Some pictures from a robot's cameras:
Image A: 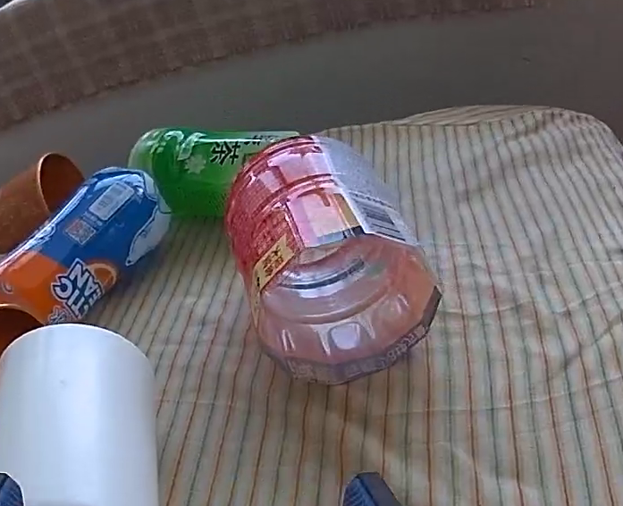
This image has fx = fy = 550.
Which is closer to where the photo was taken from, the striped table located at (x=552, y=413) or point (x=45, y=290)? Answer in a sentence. The striped table located at (x=552, y=413) is closer to the camera.
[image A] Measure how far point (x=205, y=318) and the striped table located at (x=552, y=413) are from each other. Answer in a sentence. I get 18.6cm.
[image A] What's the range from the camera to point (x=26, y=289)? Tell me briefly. 26.6cm from the camera.
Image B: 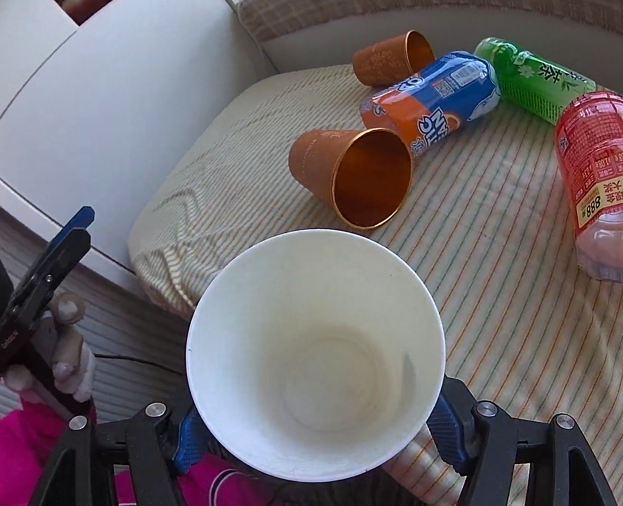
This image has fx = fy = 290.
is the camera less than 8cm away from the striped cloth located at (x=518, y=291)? no
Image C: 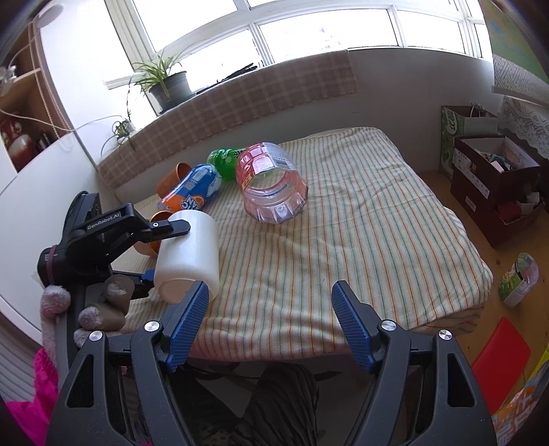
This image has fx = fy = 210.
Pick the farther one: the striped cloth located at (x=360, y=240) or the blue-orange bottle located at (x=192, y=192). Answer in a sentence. The blue-orange bottle sits farther back.
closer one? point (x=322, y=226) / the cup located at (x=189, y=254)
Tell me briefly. The cup located at (x=189, y=254), I think.
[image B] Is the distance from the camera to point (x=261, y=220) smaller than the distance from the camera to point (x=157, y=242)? yes
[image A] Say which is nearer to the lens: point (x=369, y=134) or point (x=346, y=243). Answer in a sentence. Point (x=346, y=243) is in front.
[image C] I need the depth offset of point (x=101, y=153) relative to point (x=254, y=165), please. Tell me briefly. Approximately 37.6cm.
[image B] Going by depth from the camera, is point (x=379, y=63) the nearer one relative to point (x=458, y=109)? no
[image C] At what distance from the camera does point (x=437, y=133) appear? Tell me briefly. Depth: 47.2cm.
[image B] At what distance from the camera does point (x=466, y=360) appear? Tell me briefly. Roughly 13.6cm from the viewpoint.
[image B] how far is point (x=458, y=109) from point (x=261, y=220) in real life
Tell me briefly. Close to 20.3cm.
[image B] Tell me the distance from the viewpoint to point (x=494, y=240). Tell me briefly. Roughly 16.3cm from the viewpoint.
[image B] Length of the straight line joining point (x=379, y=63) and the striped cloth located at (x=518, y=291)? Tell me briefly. Approximately 27.2cm.
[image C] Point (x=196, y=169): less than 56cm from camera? yes
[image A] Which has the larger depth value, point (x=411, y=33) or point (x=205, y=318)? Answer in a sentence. It's point (x=411, y=33).
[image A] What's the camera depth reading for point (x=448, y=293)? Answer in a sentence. The camera is 27.2cm from point (x=448, y=293).
